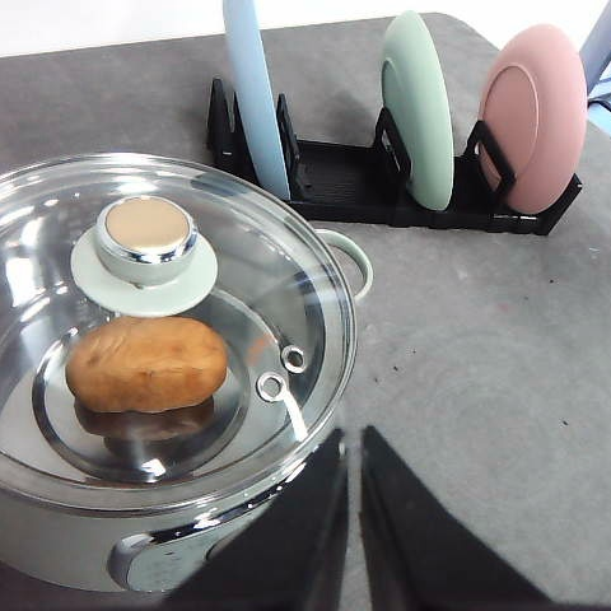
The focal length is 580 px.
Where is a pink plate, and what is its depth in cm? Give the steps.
Location: (532, 101)
Edges: (532, 27), (532, 213)
Size in pixels = 213 − 27 = 186 px
Actual size ≈ 19.4 cm
Distance = focal length × actual size ÷ size in pixels = 580 × 19.4 ÷ 186 = 60.5 cm
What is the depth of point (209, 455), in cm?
39.2
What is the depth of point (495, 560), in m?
0.077
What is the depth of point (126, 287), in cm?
28.9
